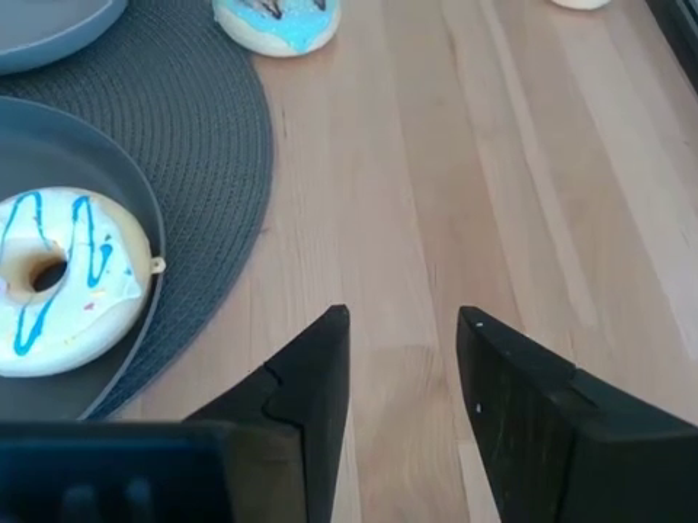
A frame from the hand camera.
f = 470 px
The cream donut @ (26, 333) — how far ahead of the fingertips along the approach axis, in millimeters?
58
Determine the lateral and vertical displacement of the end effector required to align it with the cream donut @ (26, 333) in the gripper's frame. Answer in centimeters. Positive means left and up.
[13.4, -3.1]
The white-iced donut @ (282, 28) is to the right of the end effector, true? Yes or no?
no
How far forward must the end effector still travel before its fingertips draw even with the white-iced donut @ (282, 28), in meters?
0.225
